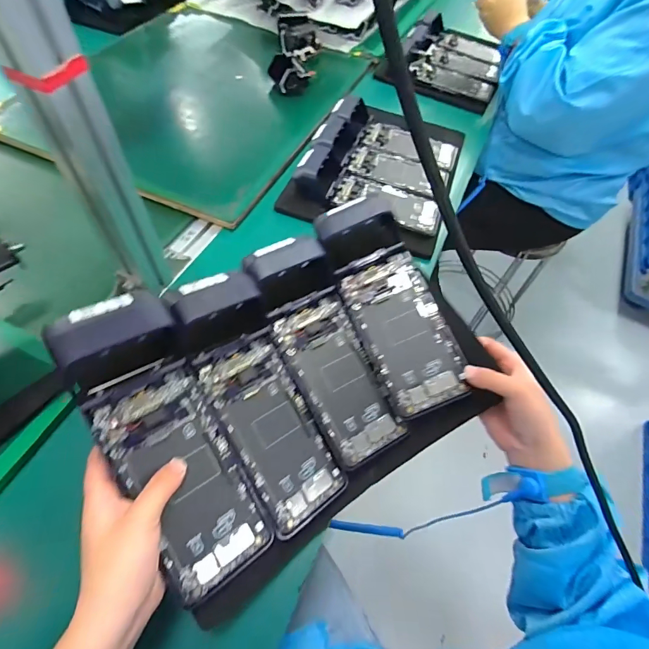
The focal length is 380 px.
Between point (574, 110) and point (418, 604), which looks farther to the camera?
point (418, 604)

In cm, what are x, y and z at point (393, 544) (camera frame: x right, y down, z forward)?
(18.4, 58.4, 101.2)

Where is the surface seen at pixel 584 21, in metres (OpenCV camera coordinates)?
(0.448, -0.523, 0.656)

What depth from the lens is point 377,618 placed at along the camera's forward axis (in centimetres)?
99.4

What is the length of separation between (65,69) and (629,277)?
198.8cm

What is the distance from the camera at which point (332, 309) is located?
394 millimetres

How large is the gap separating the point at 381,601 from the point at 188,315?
1.05m

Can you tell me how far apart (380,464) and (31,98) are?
411mm

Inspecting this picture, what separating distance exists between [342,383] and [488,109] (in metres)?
0.73

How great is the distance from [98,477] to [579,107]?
2.938 feet

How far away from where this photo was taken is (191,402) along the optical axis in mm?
307

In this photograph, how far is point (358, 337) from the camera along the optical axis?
38.7 centimetres

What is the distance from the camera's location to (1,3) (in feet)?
0.76

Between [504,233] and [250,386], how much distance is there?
3.313ft

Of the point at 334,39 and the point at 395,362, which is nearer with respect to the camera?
the point at 395,362

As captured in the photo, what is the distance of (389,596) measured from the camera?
997mm

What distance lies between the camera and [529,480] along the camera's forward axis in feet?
1.09

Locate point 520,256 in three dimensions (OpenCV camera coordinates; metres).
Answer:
(0.535, -0.186, 1.041)

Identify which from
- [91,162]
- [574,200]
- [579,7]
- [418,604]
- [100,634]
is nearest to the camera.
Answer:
[100,634]

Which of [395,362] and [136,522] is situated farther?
[395,362]

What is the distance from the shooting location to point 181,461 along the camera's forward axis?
288 millimetres

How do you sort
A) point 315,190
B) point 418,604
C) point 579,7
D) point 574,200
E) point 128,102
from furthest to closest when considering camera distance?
point 128,102, point 418,604, point 574,200, point 579,7, point 315,190

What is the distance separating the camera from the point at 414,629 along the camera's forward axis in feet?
3.14
